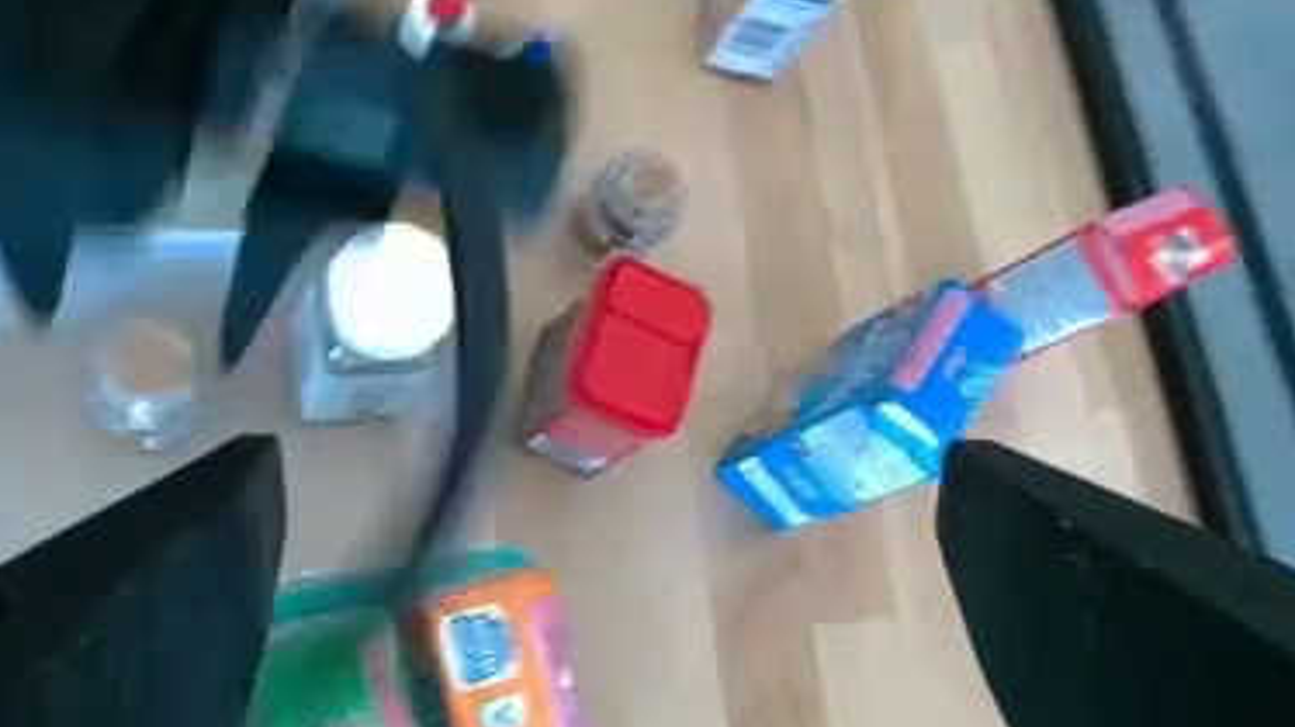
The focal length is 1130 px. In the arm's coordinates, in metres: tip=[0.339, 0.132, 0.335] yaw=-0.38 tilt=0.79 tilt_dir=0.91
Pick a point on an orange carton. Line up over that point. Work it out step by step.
Orange carton: at (503, 718)
Spot straight below the gripper: (335, 660)
Gap right in the picture: about 0.049 m
Gap up in the picture: about -0.015 m
Picture right, in the arm's axes = (cos(yaw), sin(yaw)) = (cos(-0.38), sin(-0.38)) = (0.929, -0.371)
Picture up, in the arm's axes = (-sin(yaw), cos(yaw)) = (0.371, 0.929)
Move = gap right * picture right + gap up * picture up = 0.049 * (0.929, -0.371) + (-0.015) * (0.371, 0.929) = (0.040, -0.032) m
Goal = tip + move = (0.339, 0.132) + (0.040, -0.032) = (0.379, 0.100) m
Distance to move = sqrt(0.040^2 + (-0.032)^2) = 0.051 m
Lined up before the move (within 0.02 m)? 0.051 >= 0.02, so no
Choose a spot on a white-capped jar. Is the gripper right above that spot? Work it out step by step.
White-capped jar: at (372, 320)
Spot straight below the gripper: (335, 660)
Gap right in the picture: about 0.008 m
Gap up in the picture: about 0.108 m
Picture right, in the arm's axes = (cos(yaw), sin(yaw)) = (cos(-0.38), sin(-0.38)) = (0.929, -0.371)
Picture up, in the arm's axes = (-sin(yaw), cos(yaw)) = (0.371, 0.929)
Move = gap right * picture right + gap up * picture up = 0.008 * (0.929, -0.371) + 0.108 * (0.371, 0.929) = (0.048, 0.097) m
Goal = tip + move = (0.339, 0.132) + (0.048, 0.097) = (0.387, 0.229) m
Distance to move = sqrt(0.048^2 + 0.097^2) = 0.108 m
Lined up (within 0.02 m)? 0.108 >= 0.02, so no
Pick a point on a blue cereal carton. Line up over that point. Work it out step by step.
Blue cereal carton: at (843, 441)
Spot straight below the gripper: (335, 660)
Gap right in the picture: about 0.186 m
Gap up in the picture: about 0.084 m
Picture right, in the arm's axes = (cos(yaw), sin(yaw)) = (cos(-0.38), sin(-0.38)) = (0.929, -0.371)
Picture up, in the arm's axes = (-sin(yaw), cos(yaw)) = (0.371, 0.929)
Move = gap right * picture right + gap up * picture up = 0.186 * (0.929, -0.371) + 0.084 * (0.371, 0.929) = (0.204, 0.009) m
Goal = tip + move = (0.339, 0.132) + (0.204, 0.009) = (0.543, 0.141) m
Distance to move = sqrt(0.204^2 + 0.009^2) = 0.204 m
Lined up before the move (within 0.02 m)? 0.204 >= 0.02, so no
